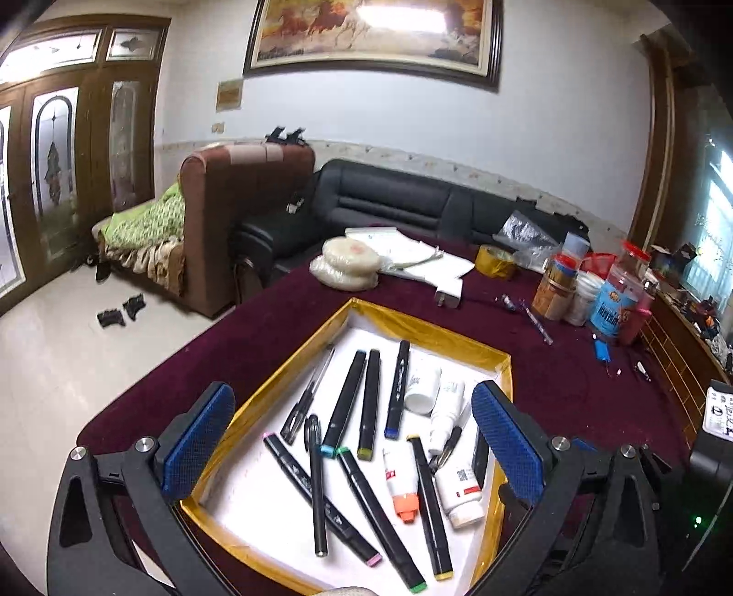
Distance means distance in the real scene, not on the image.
Measure how far pixel x=335, y=136 and pixel x=355, y=504 are from each other. Tell me briefly. Looks like 204 cm.
i need the depth for pixel x=494, y=195
Tell me briefly. Approximately 149 cm.
Is pixel x=450, y=487 located more distant from the camera compared to pixel x=139, y=372? No
Estimate the camera's range to pixel x=355, y=504. Tell me briefly. Depth: 19 cm.
Which one's nearer, pixel x=177, y=165 or pixel x=422, y=87? Answer in a sentence. Pixel x=422, y=87 is closer.
What's the distance from my viewpoint to pixel x=335, y=136? Answer in a sentence. I'd estimate 174 cm.
Please give distance of pixel x=450, y=487 from pixel x=139, y=372. Answer in a sentence. They're about 144 cm apart.
